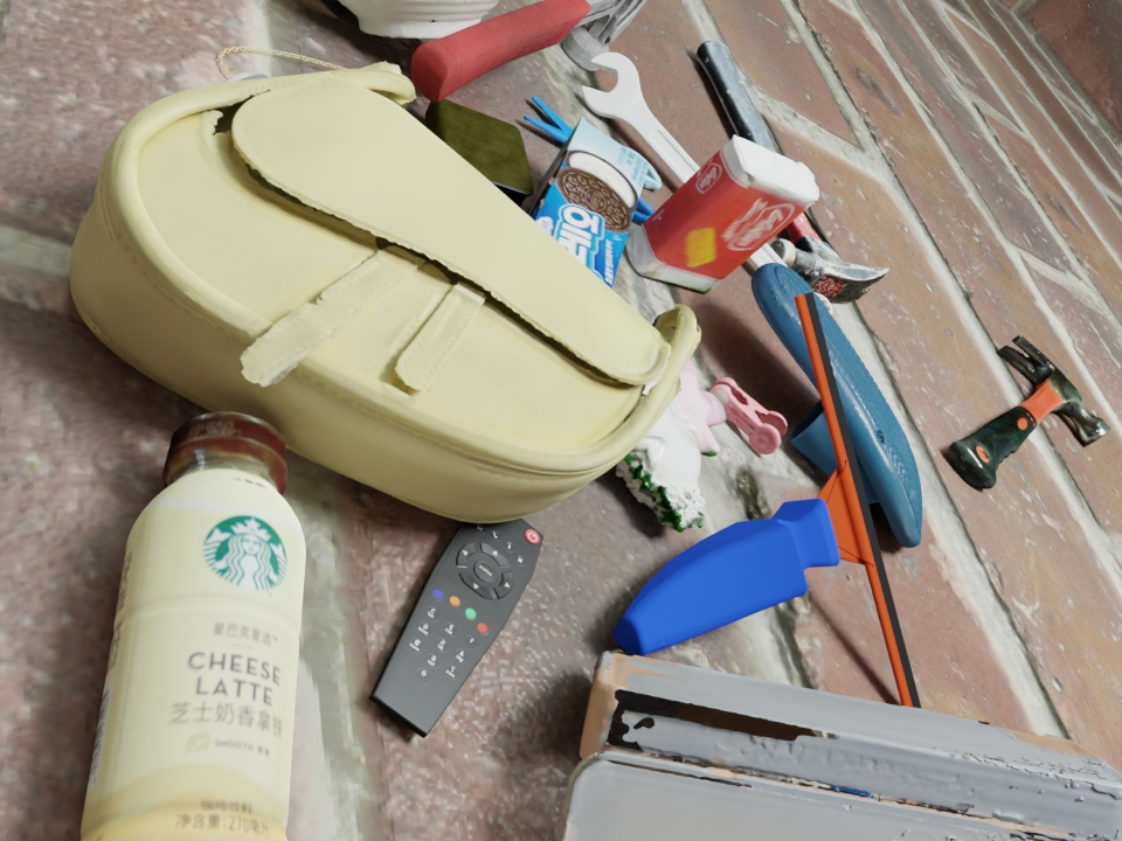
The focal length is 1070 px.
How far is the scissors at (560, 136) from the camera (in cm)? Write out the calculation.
Opposite edges: (527, 98), (654, 208)
Actual span parallel to the image plane ≈ 12.2 cm
Apparent span = √((654 − 527)² + (208 − 98)²) = 168 px
Distance from the camera = focal length × actual span / apparent span = 1070 × 12.2 / 168 = 77.7 cm
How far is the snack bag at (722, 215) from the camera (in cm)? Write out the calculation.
Opposite edges: (658, 281), (785, 157)
Actual span parallel to the image plane ≈ 11.9 cm
Apparent span = √((785 − 658)² + (281 − 157)²) = 177 px
Distance from the camera = focal length × actual span / apparent span = 1070 × 11.9 / 177 = 71.9 cm
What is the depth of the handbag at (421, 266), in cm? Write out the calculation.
Opposite edges: (135, 115), (584, 488)
Actual span parallel to the image plane ≈ 24.2 cm
Apparent span = √((584 − 135)² + (488 − 115)²) = 584 px
Distance from the camera = focal length × actual span / apparent span = 1070 × 24.2 / 584 = 44.3 cm
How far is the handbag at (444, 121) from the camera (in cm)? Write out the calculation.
Opposite edges: (226, 47), (532, 186)
Actual span parallel to the image plane ≈ 19.3 cm
Apparent span = √((532 − 226)² + (186 − 47)²) = 336 px
Distance from the camera = focal length × actual span / apparent span = 1070 × 19.3 / 336 = 61.5 cm
